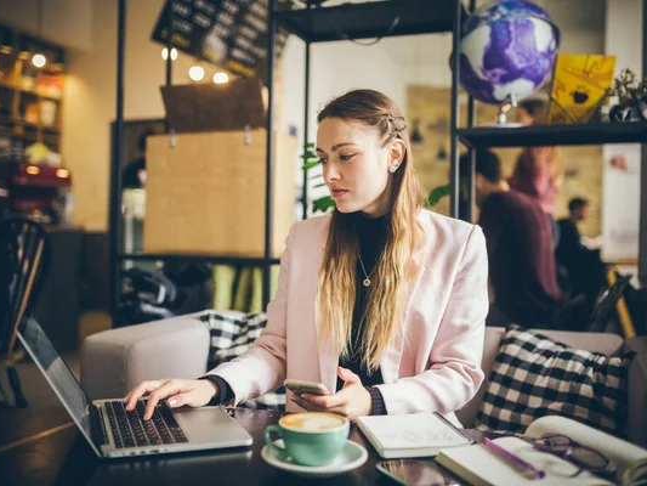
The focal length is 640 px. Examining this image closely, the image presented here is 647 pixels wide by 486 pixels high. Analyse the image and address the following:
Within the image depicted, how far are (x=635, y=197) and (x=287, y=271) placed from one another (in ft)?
19.5

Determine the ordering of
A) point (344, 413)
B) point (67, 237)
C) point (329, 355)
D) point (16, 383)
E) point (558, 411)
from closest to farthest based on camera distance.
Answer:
1. point (344, 413)
2. point (329, 355)
3. point (558, 411)
4. point (16, 383)
5. point (67, 237)

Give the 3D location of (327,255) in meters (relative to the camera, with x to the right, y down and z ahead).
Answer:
(0.01, 0.03, 1.45)

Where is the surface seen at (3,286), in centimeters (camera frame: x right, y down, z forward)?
(-116, 16, 229)

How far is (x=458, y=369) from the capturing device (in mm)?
1293

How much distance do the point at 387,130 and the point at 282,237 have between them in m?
1.01

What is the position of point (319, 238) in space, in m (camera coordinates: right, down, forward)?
(-0.01, -0.01, 1.51)

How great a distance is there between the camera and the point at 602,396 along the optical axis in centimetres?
160

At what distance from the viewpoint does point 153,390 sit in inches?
42.3

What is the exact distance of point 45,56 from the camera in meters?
6.75

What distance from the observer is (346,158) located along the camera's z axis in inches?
54.0

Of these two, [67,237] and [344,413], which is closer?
[344,413]

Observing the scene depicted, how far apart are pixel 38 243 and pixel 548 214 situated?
2273 mm

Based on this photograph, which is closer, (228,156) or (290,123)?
(228,156)

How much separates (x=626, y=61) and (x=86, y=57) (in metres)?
5.51

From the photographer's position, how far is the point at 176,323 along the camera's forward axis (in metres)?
1.89

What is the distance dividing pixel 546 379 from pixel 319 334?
689 mm

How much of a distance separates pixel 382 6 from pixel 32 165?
4074 millimetres

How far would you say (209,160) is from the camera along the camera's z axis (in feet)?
7.61

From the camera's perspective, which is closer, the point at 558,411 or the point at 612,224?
the point at 558,411

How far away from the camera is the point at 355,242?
147 centimetres

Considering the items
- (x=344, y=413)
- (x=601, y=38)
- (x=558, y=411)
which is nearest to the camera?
(x=344, y=413)

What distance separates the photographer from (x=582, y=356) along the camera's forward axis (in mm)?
1694
